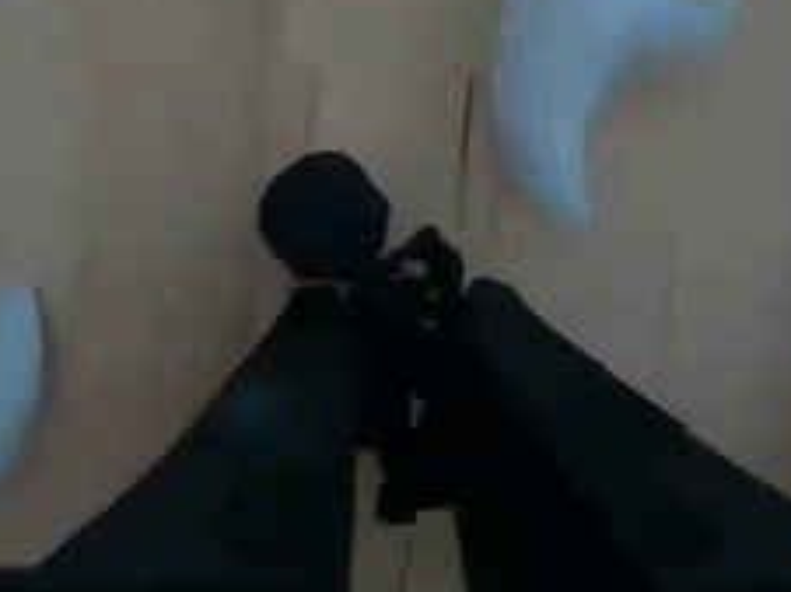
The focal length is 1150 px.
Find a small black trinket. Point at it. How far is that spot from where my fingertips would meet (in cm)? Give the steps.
Where the fingertips would meet: pixel (391, 330), depth ≈ 10.9 cm
Small black trinket: pixel (330, 218), depth ≈ 10.6 cm
Ahead = object depth - fingertip depth = 10.6 - 10.9 = -0.3 cm
Right of the fingertips ≈ -0.6 cm
Down from the fingertips ≈ -1.1 cm
Distance = √(ahead² + right² + down²) = √((-0.3)² + (-0.6)² + (-1.1)²) = 1.3 cm
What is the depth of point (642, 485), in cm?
6.8
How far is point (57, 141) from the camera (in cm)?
12.2
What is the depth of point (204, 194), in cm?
12.0
